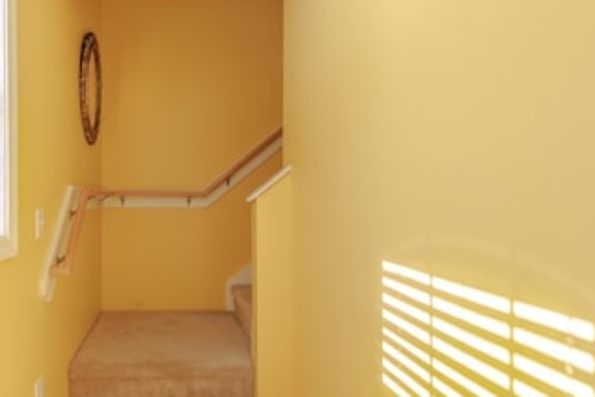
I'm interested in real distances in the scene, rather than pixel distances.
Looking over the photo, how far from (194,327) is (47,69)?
6.10 ft

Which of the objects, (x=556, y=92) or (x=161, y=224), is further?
(x=161, y=224)

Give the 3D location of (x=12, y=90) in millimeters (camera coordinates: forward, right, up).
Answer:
(1388, -882, 337)

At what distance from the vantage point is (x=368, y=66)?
1.58 metres

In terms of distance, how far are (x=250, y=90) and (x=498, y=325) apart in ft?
9.46

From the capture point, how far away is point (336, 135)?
1854mm

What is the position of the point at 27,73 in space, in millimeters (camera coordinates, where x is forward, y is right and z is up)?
(1563, -935, 435)

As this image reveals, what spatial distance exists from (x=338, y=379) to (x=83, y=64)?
80.2 inches

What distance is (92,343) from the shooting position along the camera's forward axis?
263cm

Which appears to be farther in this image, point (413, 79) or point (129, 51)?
point (129, 51)

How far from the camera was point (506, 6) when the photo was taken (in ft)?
3.22

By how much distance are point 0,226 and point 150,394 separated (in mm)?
1386

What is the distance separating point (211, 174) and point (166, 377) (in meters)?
1.59

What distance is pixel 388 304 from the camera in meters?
1.45

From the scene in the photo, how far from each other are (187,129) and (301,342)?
1.83m

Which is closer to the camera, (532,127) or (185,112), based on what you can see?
(532,127)

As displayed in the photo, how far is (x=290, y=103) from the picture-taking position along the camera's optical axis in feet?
8.34

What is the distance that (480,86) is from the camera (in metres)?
1.06

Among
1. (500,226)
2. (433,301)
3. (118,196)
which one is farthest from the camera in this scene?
(118,196)

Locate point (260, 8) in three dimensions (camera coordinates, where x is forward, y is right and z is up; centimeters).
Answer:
(363, -30, 138)

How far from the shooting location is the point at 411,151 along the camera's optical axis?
1328mm

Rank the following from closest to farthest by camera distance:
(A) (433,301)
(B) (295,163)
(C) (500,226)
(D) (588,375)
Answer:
(D) (588,375)
(C) (500,226)
(A) (433,301)
(B) (295,163)

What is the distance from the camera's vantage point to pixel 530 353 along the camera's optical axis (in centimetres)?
93
